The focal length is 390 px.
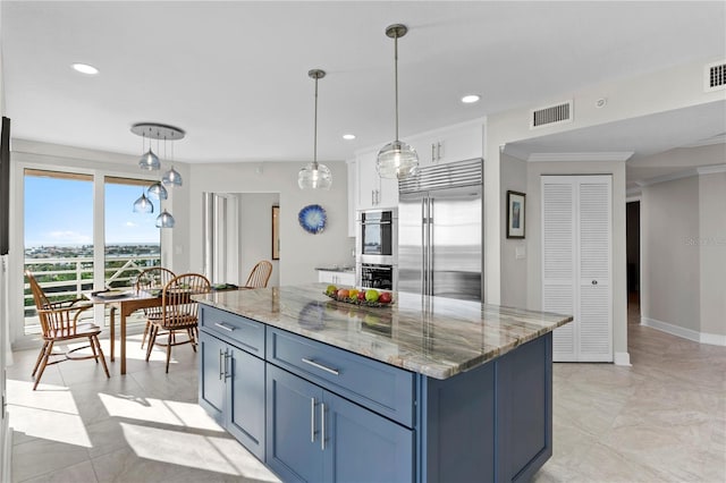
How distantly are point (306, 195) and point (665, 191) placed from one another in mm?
5213

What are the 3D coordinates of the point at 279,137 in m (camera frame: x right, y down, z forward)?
(-0.98, -1.22, 4.61)

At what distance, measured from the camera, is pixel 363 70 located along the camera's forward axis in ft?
9.15

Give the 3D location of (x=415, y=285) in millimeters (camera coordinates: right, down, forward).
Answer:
(597, 494, 4426)

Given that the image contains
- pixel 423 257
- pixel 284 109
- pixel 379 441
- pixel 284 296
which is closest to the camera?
pixel 379 441

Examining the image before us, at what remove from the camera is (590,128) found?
3.18 m

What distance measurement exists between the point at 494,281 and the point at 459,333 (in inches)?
86.9

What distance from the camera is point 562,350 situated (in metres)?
4.16

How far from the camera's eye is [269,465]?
2119mm

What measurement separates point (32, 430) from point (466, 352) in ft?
10.0

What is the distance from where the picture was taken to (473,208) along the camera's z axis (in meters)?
3.90

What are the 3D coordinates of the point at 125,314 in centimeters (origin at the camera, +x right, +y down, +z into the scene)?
(-227, 70, 374)

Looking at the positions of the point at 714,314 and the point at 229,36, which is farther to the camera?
the point at 714,314

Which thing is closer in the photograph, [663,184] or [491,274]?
[491,274]

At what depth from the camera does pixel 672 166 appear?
4.87 metres

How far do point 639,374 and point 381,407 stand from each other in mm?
3548

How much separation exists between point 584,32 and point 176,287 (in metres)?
4.09

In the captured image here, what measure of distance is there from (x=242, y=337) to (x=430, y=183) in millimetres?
2778

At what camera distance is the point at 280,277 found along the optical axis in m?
6.06

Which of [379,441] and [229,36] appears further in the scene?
[229,36]

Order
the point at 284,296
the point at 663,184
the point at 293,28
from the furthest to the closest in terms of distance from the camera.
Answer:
the point at 663,184, the point at 284,296, the point at 293,28

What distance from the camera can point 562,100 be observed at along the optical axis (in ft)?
10.7

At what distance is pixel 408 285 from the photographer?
4.50 meters
